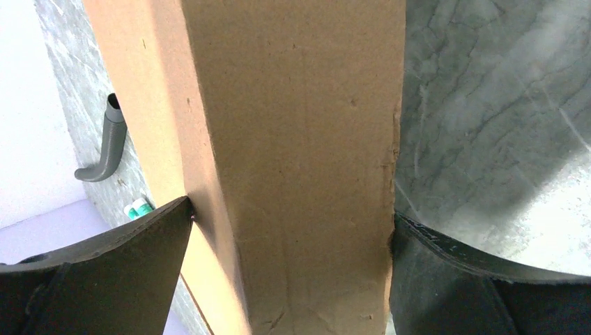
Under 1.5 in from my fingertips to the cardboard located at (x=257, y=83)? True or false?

false

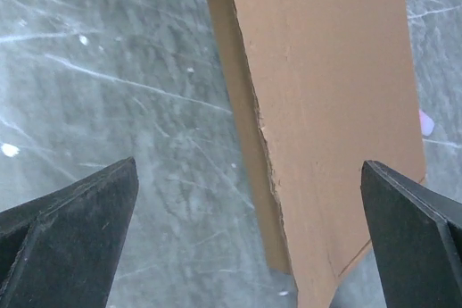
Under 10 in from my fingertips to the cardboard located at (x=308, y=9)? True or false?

true

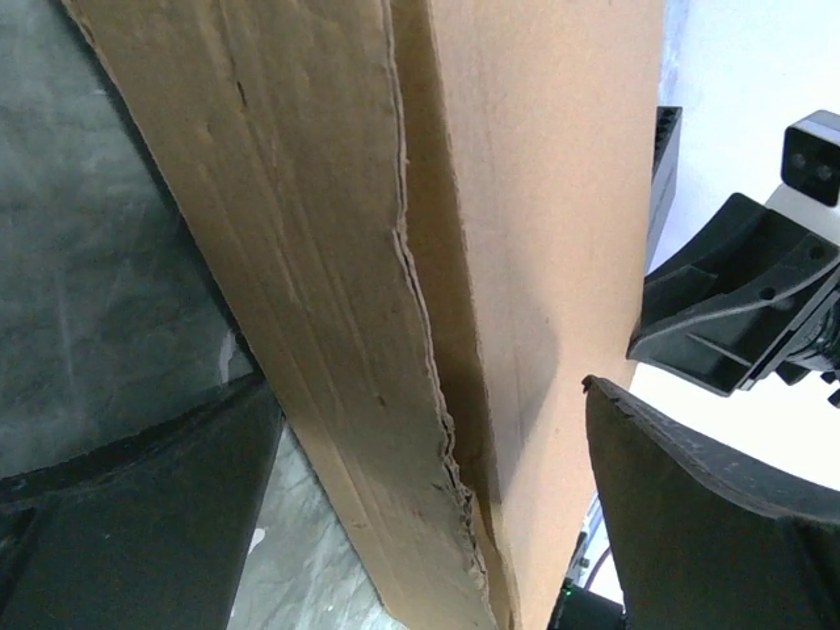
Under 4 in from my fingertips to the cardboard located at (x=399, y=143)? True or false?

true

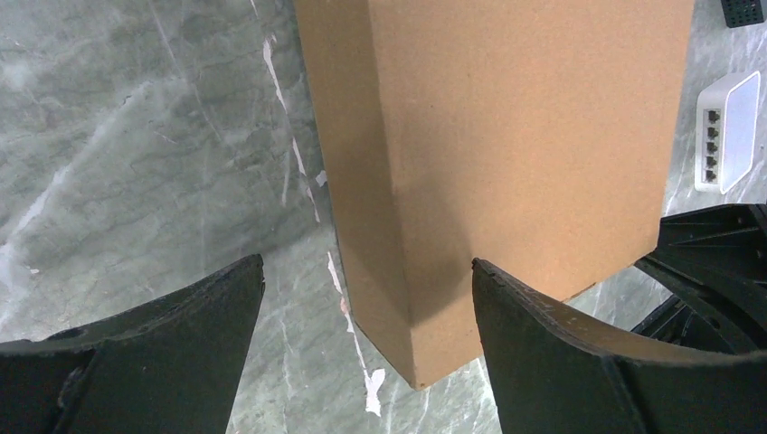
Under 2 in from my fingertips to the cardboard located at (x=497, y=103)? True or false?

false

